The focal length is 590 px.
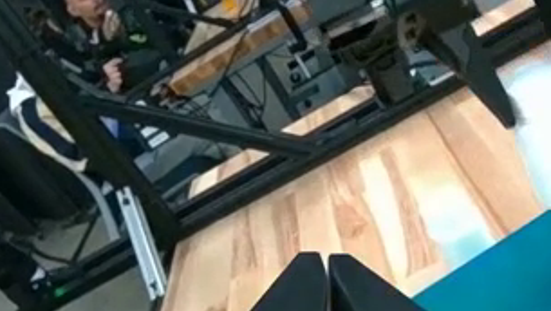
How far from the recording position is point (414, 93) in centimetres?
74.4

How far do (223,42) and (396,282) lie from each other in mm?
1456

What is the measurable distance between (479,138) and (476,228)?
0.491 feet

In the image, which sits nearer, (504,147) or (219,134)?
(504,147)

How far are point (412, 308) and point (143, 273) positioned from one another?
0.689 meters

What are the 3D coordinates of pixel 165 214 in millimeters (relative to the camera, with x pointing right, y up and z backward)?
(-149, -80, -796)

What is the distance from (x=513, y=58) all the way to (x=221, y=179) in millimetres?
439

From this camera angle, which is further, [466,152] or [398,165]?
[398,165]

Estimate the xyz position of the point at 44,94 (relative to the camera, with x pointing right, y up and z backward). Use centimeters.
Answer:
(-28.1, 7.3, -72.1)

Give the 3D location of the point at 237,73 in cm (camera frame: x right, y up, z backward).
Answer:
(-11.5, 24.9, -181.7)

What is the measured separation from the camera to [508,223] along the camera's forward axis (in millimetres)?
481

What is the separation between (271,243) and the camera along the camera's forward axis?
67.0cm

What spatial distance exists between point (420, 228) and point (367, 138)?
0.228m

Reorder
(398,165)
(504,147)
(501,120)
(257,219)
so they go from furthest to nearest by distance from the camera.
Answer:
(257,219) > (398,165) > (504,147) > (501,120)

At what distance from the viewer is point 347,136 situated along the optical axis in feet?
2.474

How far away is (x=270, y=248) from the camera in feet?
2.179

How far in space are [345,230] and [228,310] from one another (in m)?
0.147

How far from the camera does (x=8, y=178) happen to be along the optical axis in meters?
3.630

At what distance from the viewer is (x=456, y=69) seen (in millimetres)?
301

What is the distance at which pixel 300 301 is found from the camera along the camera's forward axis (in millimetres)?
83

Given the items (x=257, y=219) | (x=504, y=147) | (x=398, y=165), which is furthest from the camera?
(x=257, y=219)

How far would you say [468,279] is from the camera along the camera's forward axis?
0.372 meters
